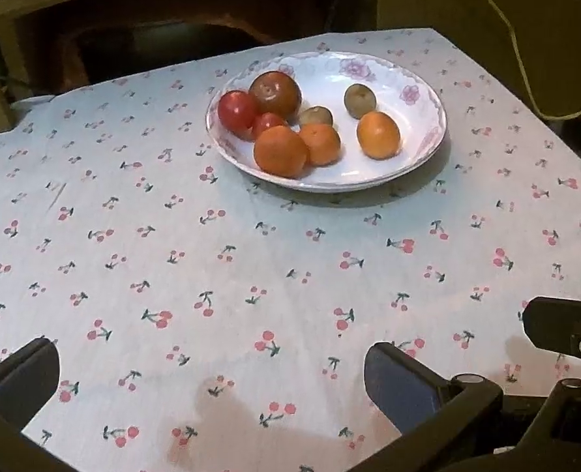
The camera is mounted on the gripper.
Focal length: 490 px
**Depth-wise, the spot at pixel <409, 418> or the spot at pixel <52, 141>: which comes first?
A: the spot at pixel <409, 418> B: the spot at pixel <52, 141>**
A: the spot at pixel <409, 418>

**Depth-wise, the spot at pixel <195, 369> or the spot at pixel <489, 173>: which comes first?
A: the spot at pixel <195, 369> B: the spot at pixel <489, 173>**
A: the spot at pixel <195, 369>

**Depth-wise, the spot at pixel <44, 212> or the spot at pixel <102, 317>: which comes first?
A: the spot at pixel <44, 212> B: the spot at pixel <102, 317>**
B: the spot at pixel <102, 317>

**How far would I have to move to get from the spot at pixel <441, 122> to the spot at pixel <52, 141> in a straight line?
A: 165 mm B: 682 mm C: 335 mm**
C: 335 mm

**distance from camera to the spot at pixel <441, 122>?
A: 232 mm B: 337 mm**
B: 337 mm

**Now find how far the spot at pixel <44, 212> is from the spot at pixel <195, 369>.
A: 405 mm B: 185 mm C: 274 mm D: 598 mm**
B: 185 mm

